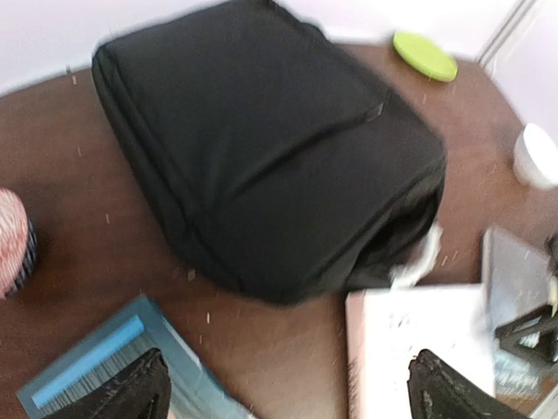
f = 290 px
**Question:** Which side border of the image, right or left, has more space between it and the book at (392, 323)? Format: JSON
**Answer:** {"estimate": "left"}

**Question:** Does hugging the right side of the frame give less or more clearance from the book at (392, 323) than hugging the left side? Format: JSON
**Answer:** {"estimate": "less"}

